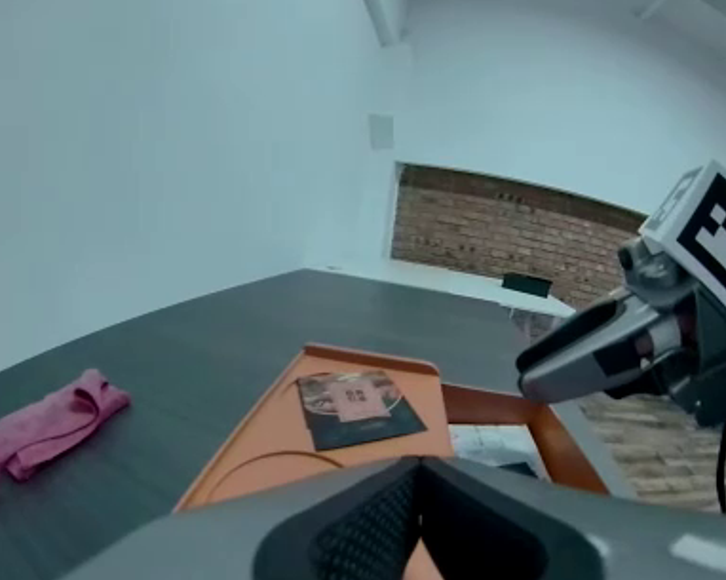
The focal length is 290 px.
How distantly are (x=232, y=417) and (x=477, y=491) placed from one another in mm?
278

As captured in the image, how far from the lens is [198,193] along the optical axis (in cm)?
61.6

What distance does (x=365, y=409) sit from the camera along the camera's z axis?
0.194m

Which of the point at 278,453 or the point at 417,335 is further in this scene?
the point at 417,335

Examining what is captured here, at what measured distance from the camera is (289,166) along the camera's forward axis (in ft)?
3.080

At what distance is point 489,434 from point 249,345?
1.214 feet

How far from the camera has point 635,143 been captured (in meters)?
1.224

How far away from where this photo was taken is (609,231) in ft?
4.841

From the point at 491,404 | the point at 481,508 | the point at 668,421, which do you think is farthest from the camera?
the point at 668,421

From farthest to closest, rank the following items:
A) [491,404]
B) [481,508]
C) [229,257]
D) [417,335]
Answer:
[229,257]
[417,335]
[491,404]
[481,508]

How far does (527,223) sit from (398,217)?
2.758 feet

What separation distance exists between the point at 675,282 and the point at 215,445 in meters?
0.367

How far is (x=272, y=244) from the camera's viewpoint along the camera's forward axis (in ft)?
3.096

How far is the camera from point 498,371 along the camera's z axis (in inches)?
16.69

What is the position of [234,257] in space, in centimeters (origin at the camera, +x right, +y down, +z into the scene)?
(-34.9, -9.0, 77.6)

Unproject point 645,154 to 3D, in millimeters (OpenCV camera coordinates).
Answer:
(1709, -925, 1217)

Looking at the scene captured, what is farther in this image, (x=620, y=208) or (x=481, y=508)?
(x=620, y=208)

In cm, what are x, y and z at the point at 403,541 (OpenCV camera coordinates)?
(1.1, 9.0, 8.1)

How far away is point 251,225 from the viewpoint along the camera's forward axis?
0.820 meters

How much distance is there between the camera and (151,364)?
35.3 cm

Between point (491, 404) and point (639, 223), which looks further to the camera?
point (639, 223)

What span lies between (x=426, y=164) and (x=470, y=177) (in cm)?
30.3

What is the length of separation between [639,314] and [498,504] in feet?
0.473
